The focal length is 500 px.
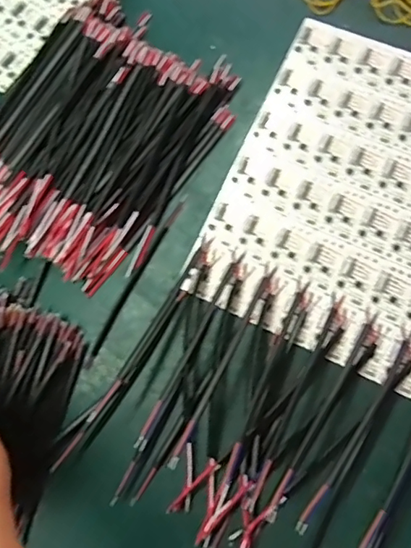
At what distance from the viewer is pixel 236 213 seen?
0.371 metres

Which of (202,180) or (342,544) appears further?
(202,180)

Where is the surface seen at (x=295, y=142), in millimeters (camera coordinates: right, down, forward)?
(69, -101, 370)

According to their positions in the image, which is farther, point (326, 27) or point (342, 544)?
point (326, 27)

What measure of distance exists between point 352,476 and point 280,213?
17.9 centimetres

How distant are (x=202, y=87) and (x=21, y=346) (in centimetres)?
22.8

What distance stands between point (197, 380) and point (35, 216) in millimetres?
166

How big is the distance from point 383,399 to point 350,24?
281 mm

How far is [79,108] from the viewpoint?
0.372 meters

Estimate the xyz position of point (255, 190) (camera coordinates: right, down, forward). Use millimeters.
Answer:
(37, -64, 371)

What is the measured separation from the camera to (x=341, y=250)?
355 millimetres

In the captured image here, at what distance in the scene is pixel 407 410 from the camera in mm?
336

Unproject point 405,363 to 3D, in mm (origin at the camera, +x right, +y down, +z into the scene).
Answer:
(133, 58, 338)

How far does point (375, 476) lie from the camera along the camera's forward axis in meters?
0.333

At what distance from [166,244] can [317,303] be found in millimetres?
118

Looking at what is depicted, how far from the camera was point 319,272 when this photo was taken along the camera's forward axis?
0.356m

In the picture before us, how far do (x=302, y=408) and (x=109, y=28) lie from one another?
1.038 feet

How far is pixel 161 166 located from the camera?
0.375m

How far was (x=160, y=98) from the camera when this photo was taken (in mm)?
374

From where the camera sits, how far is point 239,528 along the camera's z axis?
341 millimetres
